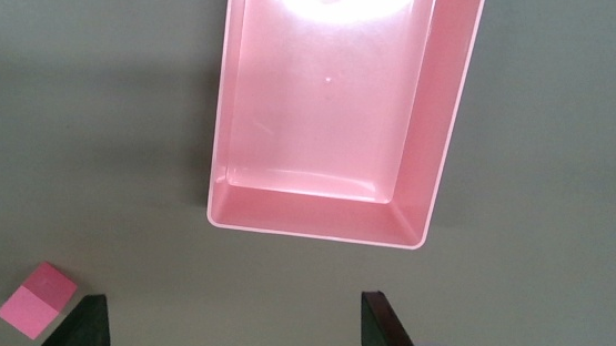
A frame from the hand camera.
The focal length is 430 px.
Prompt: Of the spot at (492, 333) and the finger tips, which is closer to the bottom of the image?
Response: the spot at (492, 333)

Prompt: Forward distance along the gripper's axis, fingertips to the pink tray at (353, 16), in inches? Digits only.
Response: 14

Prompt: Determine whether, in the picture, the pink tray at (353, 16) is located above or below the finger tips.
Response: above

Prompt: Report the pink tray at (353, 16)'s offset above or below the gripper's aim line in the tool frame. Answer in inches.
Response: 7 up

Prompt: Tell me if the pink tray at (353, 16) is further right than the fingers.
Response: yes

